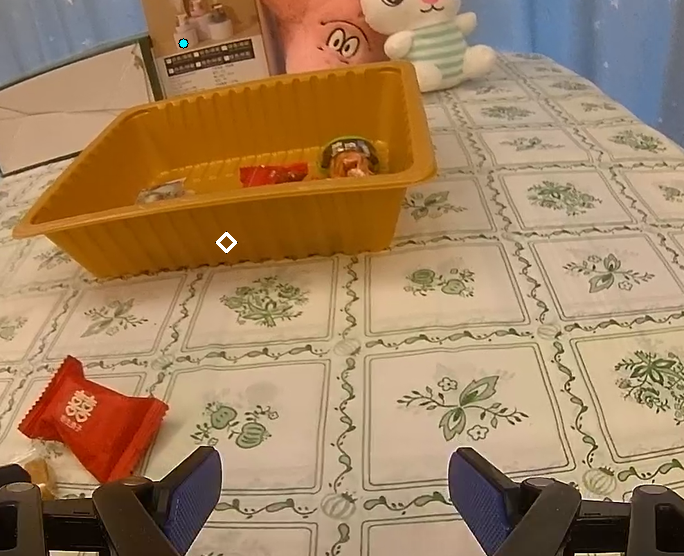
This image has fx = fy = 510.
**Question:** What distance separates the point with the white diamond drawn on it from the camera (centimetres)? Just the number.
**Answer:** 31.5

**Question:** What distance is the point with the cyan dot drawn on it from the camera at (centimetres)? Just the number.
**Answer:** 55.3

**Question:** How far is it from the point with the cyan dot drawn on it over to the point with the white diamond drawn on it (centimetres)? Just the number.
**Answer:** 37.1

